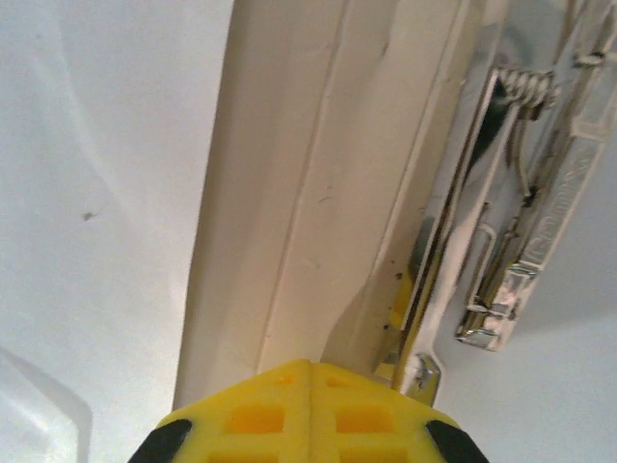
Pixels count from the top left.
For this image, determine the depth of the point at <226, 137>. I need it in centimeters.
Approximately 7.7 cm.
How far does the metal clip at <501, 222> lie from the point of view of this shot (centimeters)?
Approximately 7.6 cm.
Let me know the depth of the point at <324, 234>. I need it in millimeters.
Approximately 81 mm.
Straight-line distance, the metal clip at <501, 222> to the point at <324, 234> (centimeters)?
Approximately 3.6 cm.
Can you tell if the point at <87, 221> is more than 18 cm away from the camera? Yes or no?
No.
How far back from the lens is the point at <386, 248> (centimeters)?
Approximately 8.1 cm.
